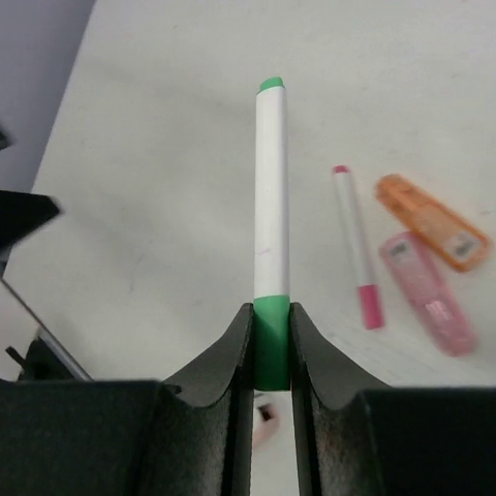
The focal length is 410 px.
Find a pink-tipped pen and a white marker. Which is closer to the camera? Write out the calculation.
Pink-tipped pen: pixel (357, 248), depth ≈ 29.4 cm
White marker: pixel (272, 197), depth ≈ 14.2 cm
Comparison: 14.2 < 29.4
Closer to the camera: white marker
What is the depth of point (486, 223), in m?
0.25
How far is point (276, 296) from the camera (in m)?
0.13
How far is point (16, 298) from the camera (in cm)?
53.6
